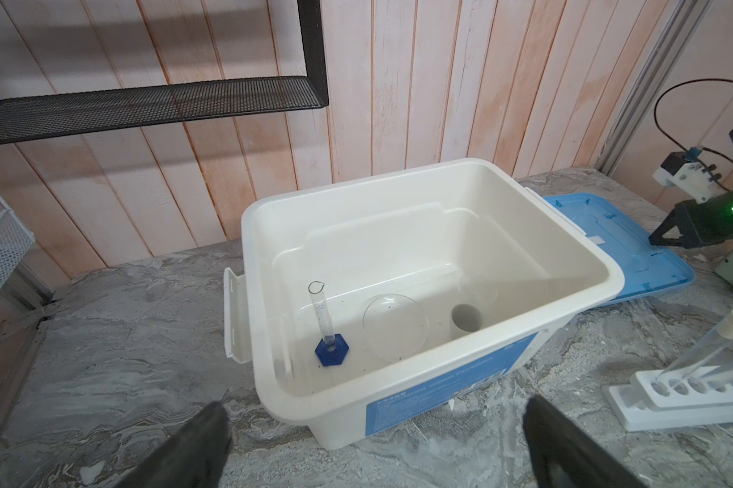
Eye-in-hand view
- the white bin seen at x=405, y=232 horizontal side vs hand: right
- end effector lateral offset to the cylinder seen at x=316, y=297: left: 2.2 inches
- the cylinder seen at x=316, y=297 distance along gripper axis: 7.6 inches
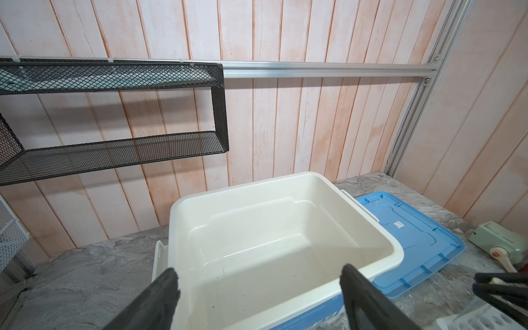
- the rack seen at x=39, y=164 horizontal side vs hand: left
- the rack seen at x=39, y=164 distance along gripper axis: 7.5 inches
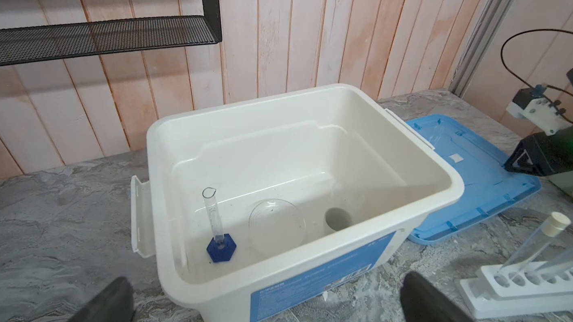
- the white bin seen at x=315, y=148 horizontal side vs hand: right
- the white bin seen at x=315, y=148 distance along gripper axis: 14.8 inches
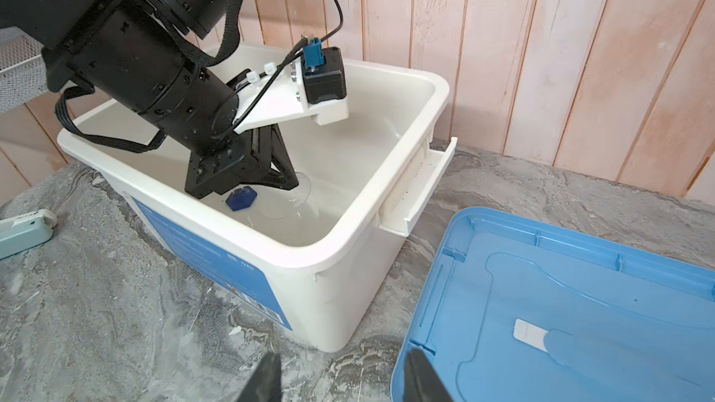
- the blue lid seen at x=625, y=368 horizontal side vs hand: right
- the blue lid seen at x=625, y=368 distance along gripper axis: 4.9 inches
